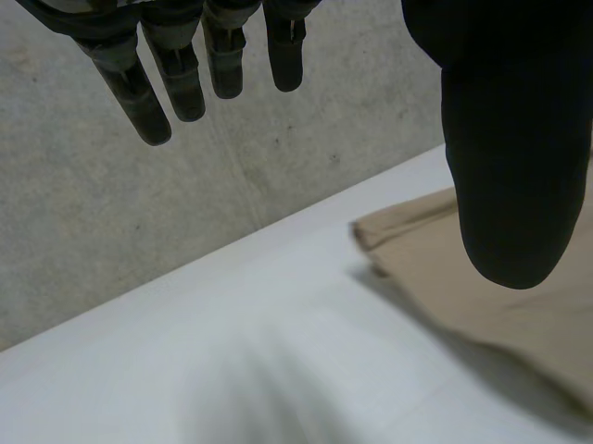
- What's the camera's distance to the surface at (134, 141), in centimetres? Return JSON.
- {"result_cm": 62.9}
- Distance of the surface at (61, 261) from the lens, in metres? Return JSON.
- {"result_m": 0.610}
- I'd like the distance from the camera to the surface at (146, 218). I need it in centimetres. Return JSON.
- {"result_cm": 65.6}
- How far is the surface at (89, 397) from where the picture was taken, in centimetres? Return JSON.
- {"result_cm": 40.9}
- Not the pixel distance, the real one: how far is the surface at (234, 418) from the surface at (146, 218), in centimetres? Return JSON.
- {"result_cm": 42.7}
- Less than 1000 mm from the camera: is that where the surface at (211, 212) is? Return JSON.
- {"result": true}
